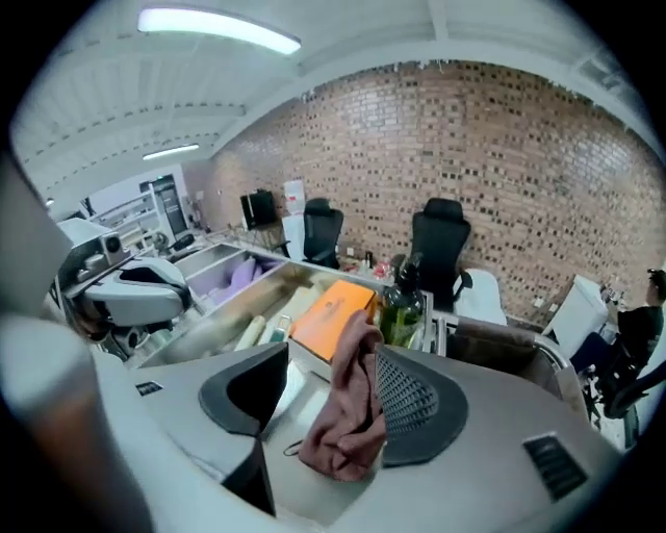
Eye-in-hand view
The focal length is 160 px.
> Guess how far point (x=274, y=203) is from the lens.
Roughly 108.4 in
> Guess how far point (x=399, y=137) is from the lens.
Roughly 48.5 in
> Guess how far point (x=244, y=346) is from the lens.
Roughly 10.4 in
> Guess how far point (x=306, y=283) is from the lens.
Roughly 17.4 in
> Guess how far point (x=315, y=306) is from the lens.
Roughly 10.5 in
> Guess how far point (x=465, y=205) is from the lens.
Roughly 45.9 in
